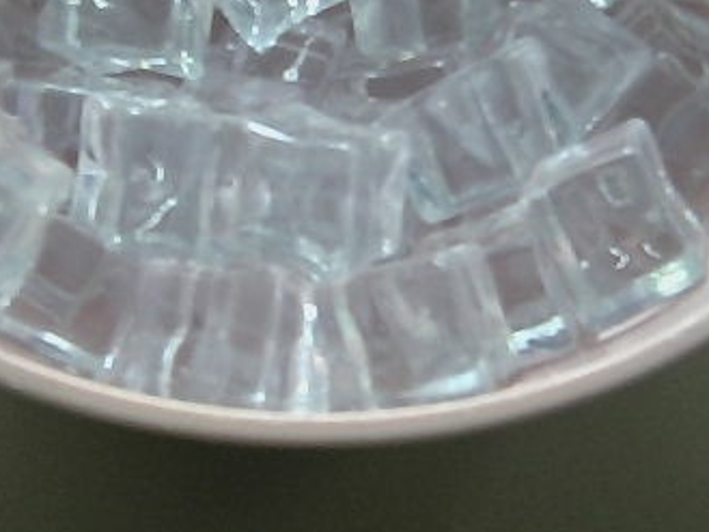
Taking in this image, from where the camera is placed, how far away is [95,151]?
0.489ft

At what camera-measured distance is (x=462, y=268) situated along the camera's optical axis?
0.151m

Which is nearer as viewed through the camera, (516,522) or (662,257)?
(662,257)

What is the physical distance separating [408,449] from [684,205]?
3.31 inches

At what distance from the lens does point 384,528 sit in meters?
0.212

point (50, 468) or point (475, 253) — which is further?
point (50, 468)

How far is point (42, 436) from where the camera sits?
0.209 m

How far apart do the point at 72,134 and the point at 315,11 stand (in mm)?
53

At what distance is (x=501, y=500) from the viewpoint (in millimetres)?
216

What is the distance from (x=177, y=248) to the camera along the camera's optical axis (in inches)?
5.83

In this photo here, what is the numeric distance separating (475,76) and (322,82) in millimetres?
32

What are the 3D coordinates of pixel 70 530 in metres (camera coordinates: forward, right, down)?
(0.205, -0.057, 0.053)

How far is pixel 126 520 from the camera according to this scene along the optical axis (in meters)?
0.206

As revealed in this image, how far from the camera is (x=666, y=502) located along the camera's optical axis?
0.220 metres

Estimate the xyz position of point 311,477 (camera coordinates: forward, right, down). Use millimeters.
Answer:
(213, -9, 44)

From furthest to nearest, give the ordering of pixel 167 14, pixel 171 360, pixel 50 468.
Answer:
pixel 50 468 → pixel 167 14 → pixel 171 360

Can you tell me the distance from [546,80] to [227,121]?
0.053 metres

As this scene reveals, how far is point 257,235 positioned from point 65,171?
3.2 centimetres

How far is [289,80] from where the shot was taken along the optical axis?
182mm

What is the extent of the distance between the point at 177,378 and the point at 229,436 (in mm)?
27

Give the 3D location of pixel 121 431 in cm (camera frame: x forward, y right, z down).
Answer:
(21.1, -4.9, 3.5)

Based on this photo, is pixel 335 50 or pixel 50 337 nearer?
pixel 50 337

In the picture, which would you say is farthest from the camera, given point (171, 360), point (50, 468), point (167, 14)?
point (50, 468)
